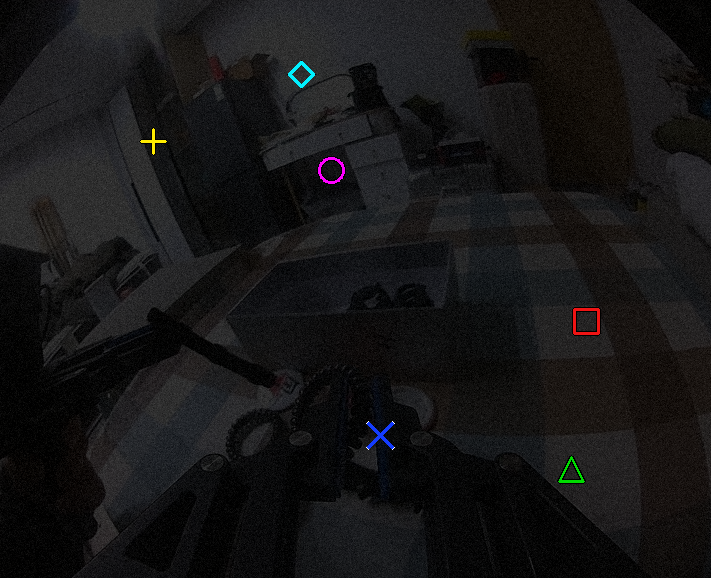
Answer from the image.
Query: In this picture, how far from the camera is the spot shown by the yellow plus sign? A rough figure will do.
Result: 199 cm
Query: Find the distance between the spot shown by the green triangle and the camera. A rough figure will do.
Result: 10 cm
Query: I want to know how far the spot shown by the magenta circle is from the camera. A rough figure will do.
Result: 219 cm
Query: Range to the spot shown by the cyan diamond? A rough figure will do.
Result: 179 cm
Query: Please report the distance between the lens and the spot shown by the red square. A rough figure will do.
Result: 18 cm
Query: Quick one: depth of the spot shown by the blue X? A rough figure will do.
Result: 8 cm
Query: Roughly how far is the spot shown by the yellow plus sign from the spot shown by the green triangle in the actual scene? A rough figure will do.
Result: 318 cm
